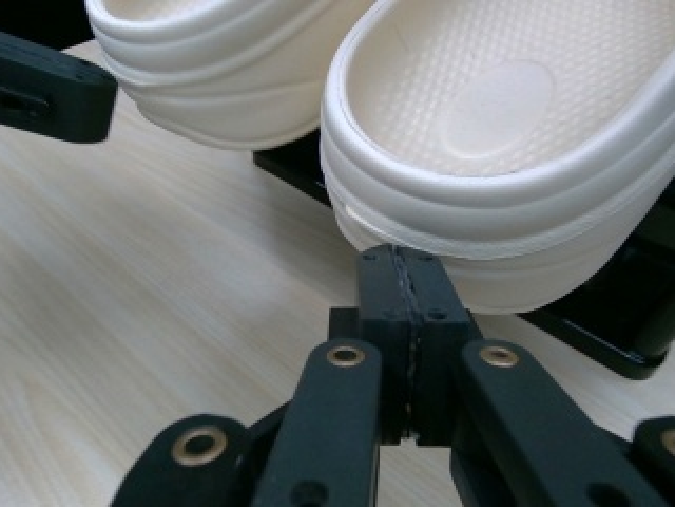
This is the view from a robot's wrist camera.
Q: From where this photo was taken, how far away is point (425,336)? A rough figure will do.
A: Close to 7 cm.
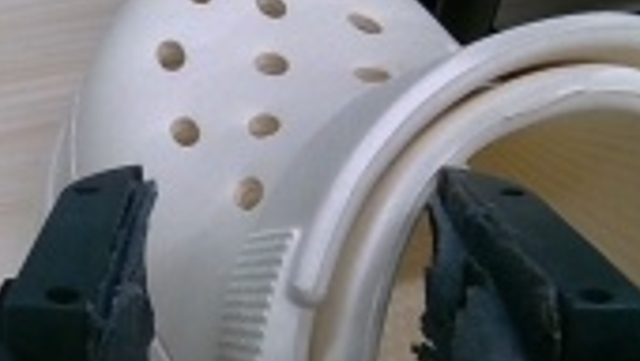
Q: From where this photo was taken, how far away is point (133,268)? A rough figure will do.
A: Close to 9 cm.
